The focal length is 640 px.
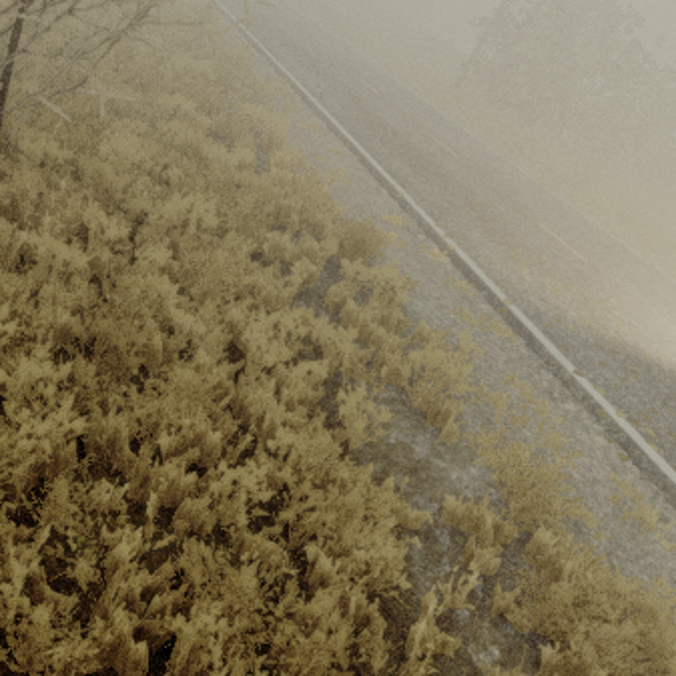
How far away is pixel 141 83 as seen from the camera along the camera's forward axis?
11018 mm

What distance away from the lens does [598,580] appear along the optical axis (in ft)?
17.2

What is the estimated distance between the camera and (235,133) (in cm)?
1069

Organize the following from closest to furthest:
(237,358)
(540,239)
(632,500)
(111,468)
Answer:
(111,468) → (237,358) → (632,500) → (540,239)

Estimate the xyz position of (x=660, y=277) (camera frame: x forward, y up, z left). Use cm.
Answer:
(1490, 148, -710)

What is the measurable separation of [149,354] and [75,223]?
1877 mm

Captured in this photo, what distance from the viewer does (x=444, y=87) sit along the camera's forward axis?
27823mm

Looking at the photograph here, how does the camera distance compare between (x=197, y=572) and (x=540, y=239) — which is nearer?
(x=197, y=572)

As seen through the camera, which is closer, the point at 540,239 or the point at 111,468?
the point at 111,468

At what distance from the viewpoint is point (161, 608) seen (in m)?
3.91

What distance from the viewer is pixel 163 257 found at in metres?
6.41

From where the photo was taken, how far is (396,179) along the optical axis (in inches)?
502

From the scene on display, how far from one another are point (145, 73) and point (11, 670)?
1001 cm

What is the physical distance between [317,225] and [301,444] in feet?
15.0

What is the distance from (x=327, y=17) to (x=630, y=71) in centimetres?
1778

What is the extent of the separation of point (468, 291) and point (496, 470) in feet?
12.4

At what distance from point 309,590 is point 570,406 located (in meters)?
4.68

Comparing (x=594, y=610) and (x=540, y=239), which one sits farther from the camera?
(x=540, y=239)

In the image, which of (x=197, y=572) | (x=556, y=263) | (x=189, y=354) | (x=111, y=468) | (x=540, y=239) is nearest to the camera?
(x=197, y=572)

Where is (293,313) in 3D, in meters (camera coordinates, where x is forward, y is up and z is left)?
(6.37, 0.28, 0.45)

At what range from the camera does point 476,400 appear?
24.0 ft

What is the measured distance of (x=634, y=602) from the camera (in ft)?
16.5
